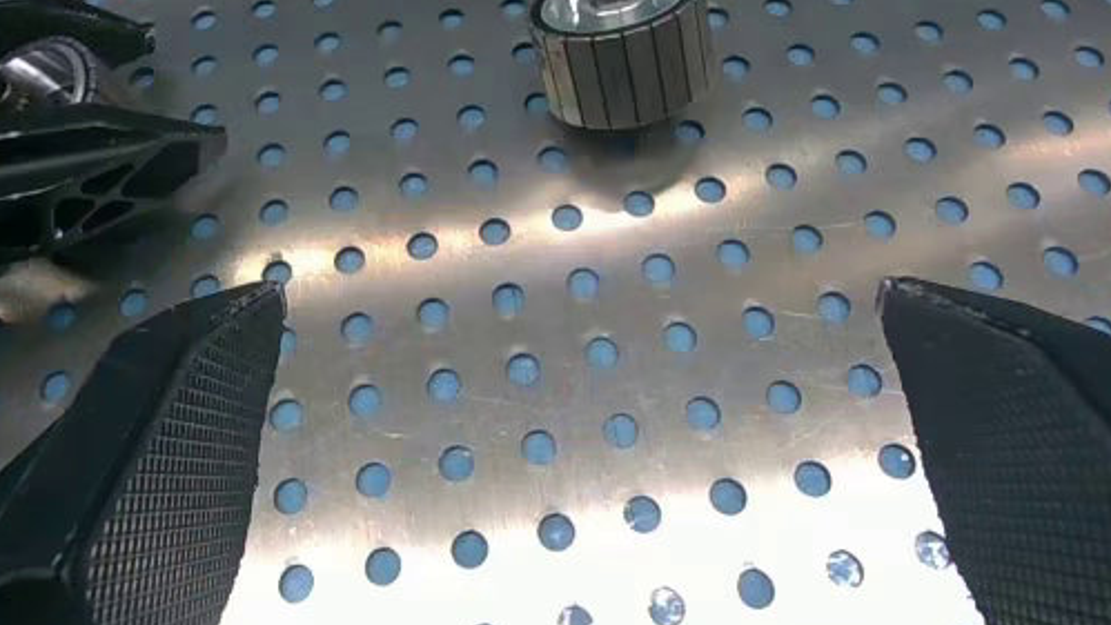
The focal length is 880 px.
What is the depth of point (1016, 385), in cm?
7.8
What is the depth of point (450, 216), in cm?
22.0
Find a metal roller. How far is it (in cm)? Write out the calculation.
Position in the image: (617, 30)
Edges: (541, 59), (705, 32)
Span in the image = sqrt((705 - 541)^2 + (59 - 32)^2) = 166 px
Actual span ≈ 4.0 cm
Distance from the camera = focal length * actual span / span in the image = 880 * 4.0 / 166 = 21.2 cm
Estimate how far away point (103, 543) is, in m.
0.060
